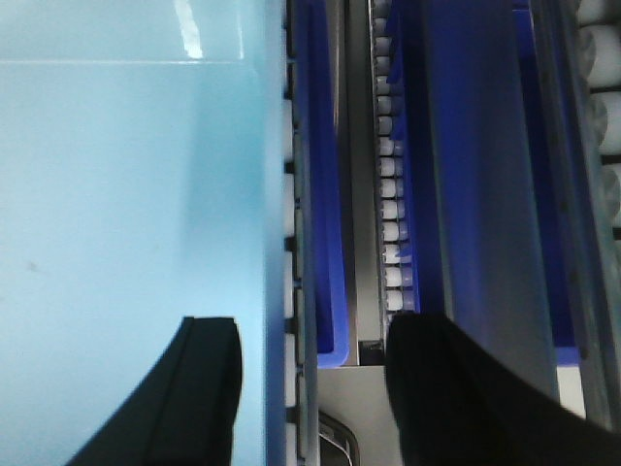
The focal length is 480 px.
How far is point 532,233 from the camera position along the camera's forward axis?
0.652ft

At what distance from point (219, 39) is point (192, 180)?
64 mm

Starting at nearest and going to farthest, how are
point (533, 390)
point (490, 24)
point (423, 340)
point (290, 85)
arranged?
point (533, 390) → point (423, 340) → point (290, 85) → point (490, 24)

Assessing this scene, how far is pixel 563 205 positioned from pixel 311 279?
0.370 ft

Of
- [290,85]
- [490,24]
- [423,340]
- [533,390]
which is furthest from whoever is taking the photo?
[490,24]

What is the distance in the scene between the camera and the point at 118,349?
0.209 metres

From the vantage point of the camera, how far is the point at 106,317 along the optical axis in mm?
211

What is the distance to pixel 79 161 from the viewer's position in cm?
21.4

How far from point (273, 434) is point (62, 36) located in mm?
191

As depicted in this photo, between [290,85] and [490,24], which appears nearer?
[290,85]

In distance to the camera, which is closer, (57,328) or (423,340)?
(423,340)

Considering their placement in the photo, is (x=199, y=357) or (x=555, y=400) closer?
(x=199, y=357)

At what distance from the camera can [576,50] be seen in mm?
217

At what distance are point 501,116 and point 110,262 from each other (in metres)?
0.182

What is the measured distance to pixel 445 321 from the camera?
10.9cm

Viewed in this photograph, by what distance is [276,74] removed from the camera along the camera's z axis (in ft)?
0.458

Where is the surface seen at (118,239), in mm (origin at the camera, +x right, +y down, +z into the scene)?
(-85, 10, 215)

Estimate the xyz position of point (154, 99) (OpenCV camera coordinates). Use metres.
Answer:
(-0.071, -0.053, 0.220)

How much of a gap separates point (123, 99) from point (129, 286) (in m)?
0.085

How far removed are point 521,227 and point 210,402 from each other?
0.520 feet

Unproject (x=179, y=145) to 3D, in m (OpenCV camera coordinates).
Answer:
(-0.059, -0.033, 0.220)

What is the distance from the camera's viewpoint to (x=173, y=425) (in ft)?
0.249

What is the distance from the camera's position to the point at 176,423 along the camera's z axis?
7.6 cm
